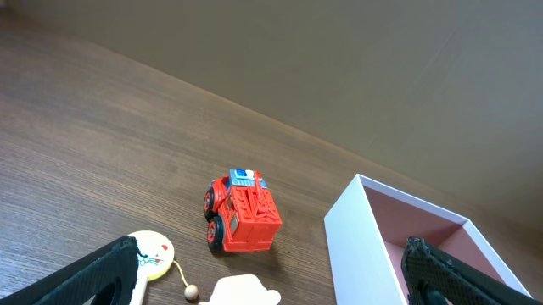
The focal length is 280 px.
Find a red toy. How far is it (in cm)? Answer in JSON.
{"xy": [240, 208], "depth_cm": 26.0}
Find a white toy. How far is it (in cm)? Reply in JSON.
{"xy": [240, 291], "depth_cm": 22.0}
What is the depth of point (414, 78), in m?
0.560
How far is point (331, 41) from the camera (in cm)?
53.7
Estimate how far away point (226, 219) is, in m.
0.276
